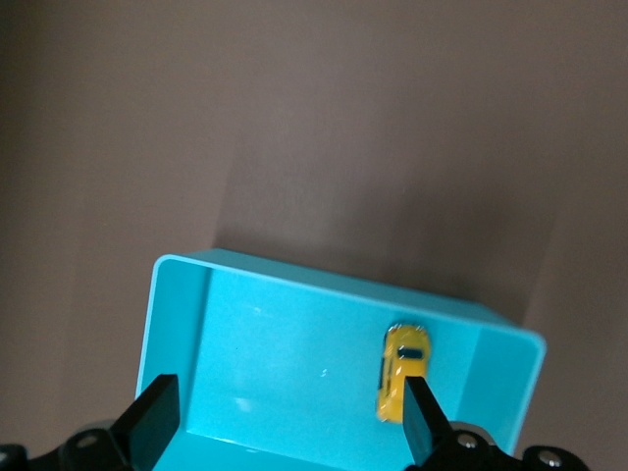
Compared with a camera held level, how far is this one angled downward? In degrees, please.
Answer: about 82 degrees
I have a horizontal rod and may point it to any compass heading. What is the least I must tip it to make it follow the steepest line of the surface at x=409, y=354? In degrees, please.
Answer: about 20 degrees
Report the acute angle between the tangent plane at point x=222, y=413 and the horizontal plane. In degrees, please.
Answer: about 0 degrees
